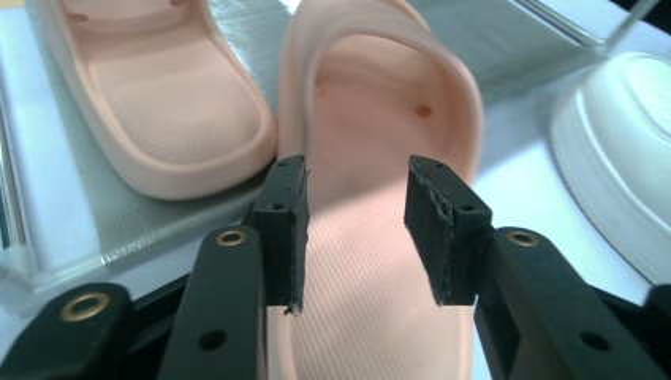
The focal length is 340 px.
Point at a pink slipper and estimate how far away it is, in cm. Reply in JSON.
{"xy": [173, 106], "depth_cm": 17.4}
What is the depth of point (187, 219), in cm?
17.0
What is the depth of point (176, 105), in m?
0.17
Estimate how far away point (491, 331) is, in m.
0.07
